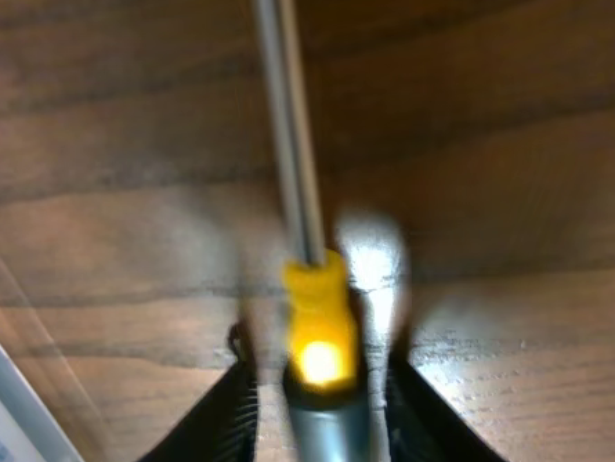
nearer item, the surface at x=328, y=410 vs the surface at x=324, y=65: The surface at x=324, y=65.
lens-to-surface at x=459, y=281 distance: 3.1in.
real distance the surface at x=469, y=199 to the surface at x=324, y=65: 1.2in.
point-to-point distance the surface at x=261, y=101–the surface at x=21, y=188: 1.8in.
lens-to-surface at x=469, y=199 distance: 2.8in.
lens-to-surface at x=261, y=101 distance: 2.6in.
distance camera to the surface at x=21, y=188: 3.1in.
